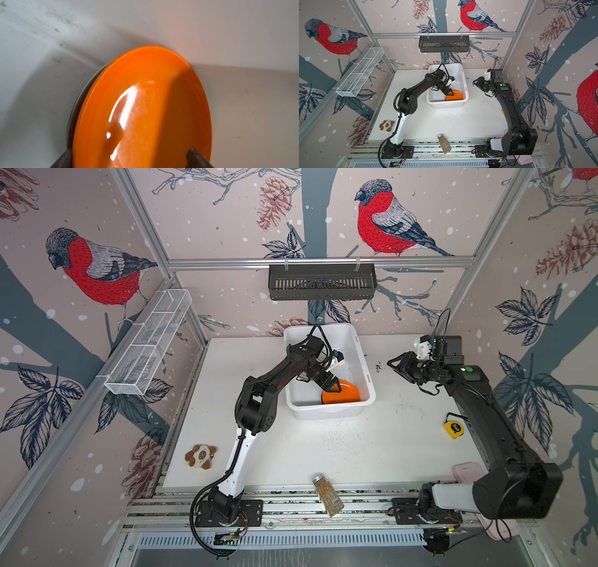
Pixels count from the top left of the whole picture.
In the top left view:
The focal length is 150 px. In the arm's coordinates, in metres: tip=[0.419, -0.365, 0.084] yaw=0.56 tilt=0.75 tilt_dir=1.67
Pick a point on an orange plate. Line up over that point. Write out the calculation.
Orange plate: at (143, 120)
Spot straight below the gripper: (113, 143)
Error right in the image ≈ 0.029 m
Error up in the image ≈ 0.017 m
Image right, in the arm's axes = (cos(yaw), sin(yaw)) = (cos(0.56), sin(0.56)) = (0.847, 0.531)
Image up, in the arm's axes = (-sin(yaw), cos(yaw)) = (-0.531, 0.847)
Move = error right * image right + error up * image up = 0.029 * (0.847, 0.531) + 0.017 * (-0.531, 0.847) = (0.016, 0.030) m
Goal = tip + move = (0.419, -0.365) + (0.016, 0.030) = (0.435, -0.335) m
Length of the move = sqrt(0.016^2 + 0.030^2) = 0.034 m
Lined up already (within 0.02 m)? 0.034 >= 0.02, so no
